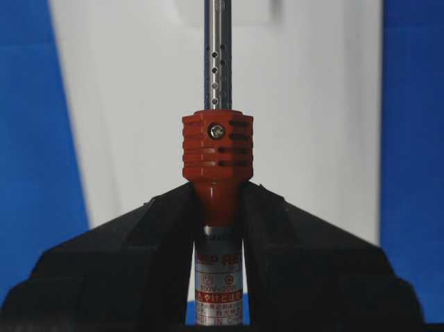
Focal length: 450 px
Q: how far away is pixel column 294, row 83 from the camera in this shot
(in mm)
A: 327 millimeters
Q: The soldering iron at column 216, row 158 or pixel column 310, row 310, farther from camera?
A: the soldering iron at column 216, row 158
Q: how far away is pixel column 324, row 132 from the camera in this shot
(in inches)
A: 13.5 inches
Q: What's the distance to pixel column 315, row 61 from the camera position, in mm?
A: 325 millimeters
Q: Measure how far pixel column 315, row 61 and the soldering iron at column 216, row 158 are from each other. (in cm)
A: 20.7 centimeters
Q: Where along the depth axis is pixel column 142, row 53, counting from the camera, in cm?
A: 30.2 centimeters
